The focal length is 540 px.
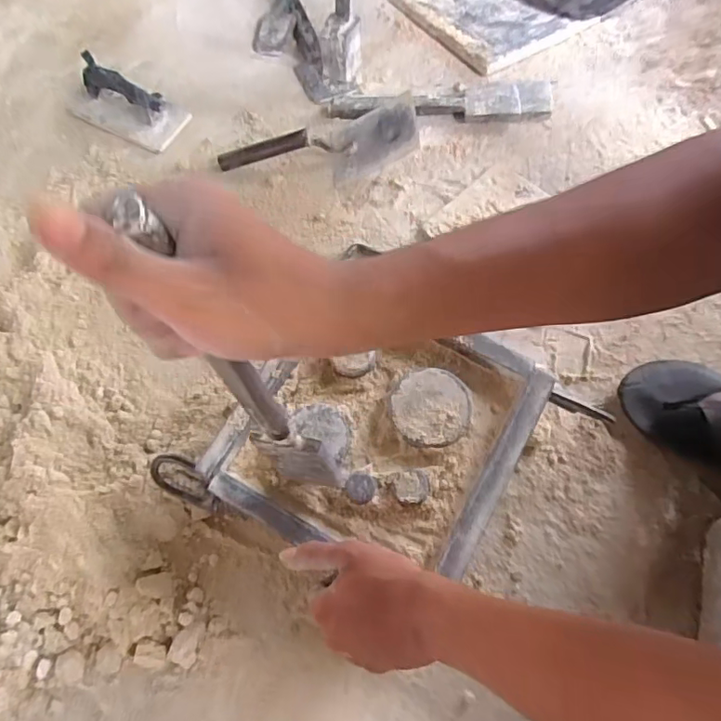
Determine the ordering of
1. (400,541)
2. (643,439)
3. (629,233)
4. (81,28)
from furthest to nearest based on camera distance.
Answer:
1. (81,28)
2. (643,439)
3. (400,541)
4. (629,233)

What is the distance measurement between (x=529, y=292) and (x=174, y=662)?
476mm

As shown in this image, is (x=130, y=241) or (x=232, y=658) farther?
(x=232, y=658)

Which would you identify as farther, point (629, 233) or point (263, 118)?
point (263, 118)

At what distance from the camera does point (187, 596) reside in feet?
1.75

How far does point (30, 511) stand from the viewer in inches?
20.27

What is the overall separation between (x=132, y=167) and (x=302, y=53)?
1.080 ft

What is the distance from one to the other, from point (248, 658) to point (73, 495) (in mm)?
233

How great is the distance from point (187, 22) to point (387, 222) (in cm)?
51.7

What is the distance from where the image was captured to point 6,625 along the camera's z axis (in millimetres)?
514

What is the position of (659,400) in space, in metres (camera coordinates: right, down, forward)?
(0.317, 0.043, 0.574)

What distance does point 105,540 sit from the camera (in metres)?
0.54

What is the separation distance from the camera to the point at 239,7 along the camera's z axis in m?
0.90

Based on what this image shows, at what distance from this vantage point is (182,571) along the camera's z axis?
545mm

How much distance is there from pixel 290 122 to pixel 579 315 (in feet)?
2.13

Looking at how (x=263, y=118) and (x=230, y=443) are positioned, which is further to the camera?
(x=263, y=118)

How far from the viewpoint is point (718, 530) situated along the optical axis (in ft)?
1.70

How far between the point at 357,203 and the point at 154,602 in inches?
20.96

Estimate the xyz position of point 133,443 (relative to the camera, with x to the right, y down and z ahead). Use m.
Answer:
(-0.244, 0.089, 0.581)

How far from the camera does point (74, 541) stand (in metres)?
0.52

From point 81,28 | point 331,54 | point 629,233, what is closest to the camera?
point 629,233

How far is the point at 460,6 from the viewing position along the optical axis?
876mm

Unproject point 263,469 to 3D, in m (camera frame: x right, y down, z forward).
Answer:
(-0.087, 0.097, 0.482)
